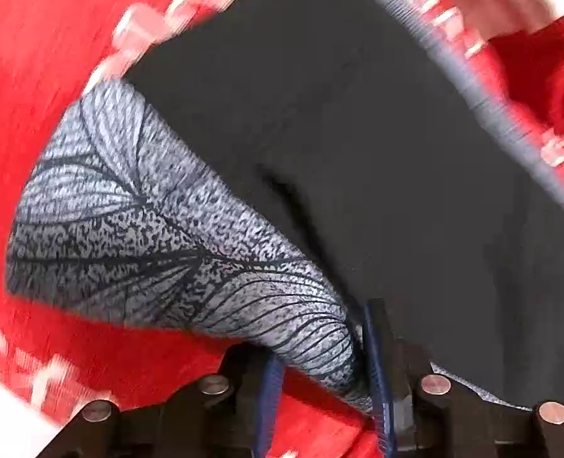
**If I'm looking through this camera, how far away is the spot at (418,263)? Tell me briefly.**
Somewhere near 0.225 m.

**What distance is the spot at (303,333) from the camera at? Answer in a sentence.**
I'd estimate 0.097 m.

**So how far away from us is the spot at (130,272) in this picture? Answer in a sentence.**
It's about 0.093 m away.

**Camera-to-spot at (325,343) range? Tell me briefly.**
0.099 m from the camera.

**How far is the spot at (303,333) located from the spot at (418,263)? Tell me briefly.**
Around 0.149 m, point to point.

**camera to the spot at (319,70) distance pls
Answer in a sentence.**
I'd estimate 0.219 m.

**Depth order question: does the spot at (210,425) come after the spot at (133,117) going away from the camera?**
No

